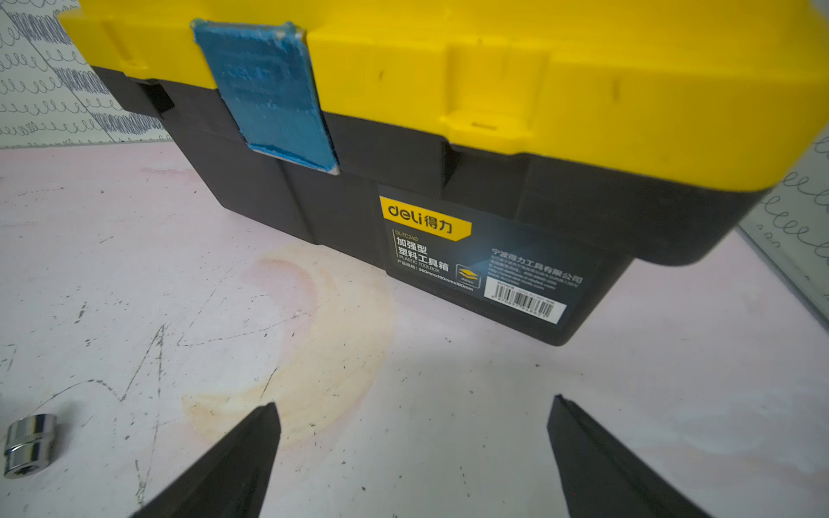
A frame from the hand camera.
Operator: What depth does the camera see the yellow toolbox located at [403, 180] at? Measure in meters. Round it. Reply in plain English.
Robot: The image puts the yellow toolbox located at [403, 180] at a depth of 0.13 meters.
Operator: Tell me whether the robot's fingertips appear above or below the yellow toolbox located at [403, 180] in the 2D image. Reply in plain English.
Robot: In the 2D image, the robot's fingertips are below the yellow toolbox located at [403, 180].
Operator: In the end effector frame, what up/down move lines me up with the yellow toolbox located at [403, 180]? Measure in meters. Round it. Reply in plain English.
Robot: The tool-frame vertical offset from the gripper line to the yellow toolbox located at [403, 180] comes out to 0.06 meters up.
